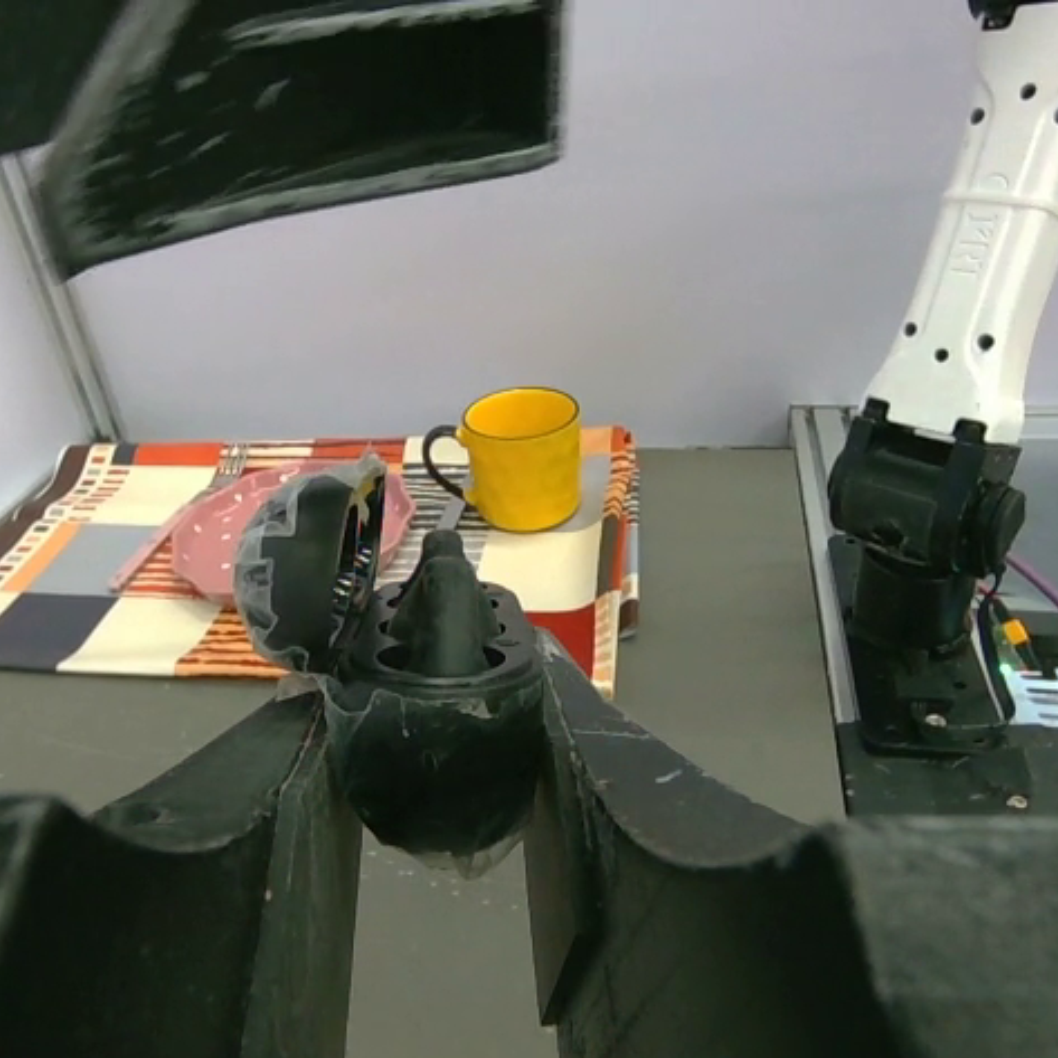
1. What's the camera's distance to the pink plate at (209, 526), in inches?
approximately 28.8 in
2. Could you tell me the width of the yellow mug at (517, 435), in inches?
approximately 4.3 in
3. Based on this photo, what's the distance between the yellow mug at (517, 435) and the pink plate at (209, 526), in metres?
approximately 0.268 m
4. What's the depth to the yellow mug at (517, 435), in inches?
approximately 27.2 in
